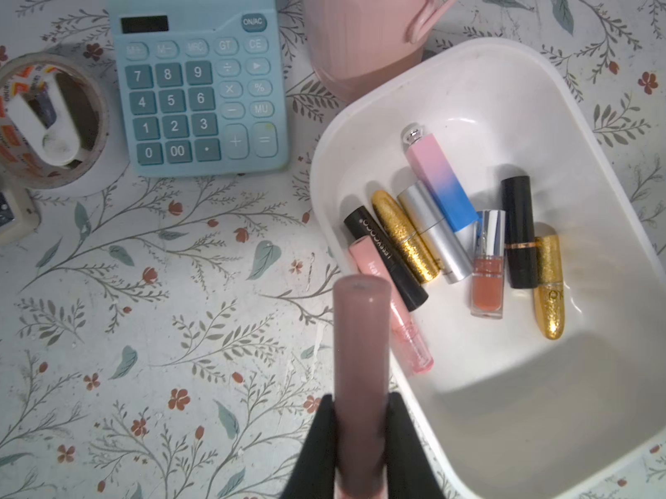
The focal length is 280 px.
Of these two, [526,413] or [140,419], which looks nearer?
[526,413]

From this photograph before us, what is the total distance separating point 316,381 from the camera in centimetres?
22.2

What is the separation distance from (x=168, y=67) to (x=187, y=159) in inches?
2.37

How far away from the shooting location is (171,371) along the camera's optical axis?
0.230 metres

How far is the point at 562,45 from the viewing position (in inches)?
8.40

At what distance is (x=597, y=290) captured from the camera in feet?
0.605

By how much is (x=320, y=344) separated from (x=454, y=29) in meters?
0.262

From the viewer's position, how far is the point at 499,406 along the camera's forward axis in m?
0.206

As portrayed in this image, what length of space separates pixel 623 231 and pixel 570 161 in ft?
0.161

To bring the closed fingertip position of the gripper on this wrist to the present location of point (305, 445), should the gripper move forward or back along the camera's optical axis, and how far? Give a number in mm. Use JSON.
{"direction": "back", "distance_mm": 29}

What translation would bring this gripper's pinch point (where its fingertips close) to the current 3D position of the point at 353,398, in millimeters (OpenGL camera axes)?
(-4, 16, 25)

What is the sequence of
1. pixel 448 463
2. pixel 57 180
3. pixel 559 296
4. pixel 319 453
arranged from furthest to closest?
pixel 57 180
pixel 559 296
pixel 448 463
pixel 319 453

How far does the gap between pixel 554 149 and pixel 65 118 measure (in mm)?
330

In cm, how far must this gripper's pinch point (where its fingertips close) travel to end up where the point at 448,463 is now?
10.6

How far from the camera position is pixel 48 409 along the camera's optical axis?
236mm

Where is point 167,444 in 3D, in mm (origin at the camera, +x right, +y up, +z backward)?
(-126, -142, -229)

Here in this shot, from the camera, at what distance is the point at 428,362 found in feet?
0.651

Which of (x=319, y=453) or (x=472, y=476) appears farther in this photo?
(x=472, y=476)

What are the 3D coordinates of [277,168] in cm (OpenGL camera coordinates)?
(-4.1, 5.8, -21.7)

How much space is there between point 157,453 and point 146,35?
0.290 meters

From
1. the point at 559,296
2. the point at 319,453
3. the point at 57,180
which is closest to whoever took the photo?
the point at 319,453

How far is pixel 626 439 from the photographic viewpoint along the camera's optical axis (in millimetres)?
144

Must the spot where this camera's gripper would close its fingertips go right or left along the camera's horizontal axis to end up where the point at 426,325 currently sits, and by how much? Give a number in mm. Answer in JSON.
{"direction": "right", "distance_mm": 65}

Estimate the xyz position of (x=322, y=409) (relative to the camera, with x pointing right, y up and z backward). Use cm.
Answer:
(-0.2, -4.0, -7.6)

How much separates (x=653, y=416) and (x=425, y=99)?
0.743 feet

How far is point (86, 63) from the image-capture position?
0.783 ft

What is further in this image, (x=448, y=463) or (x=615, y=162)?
(x=615, y=162)
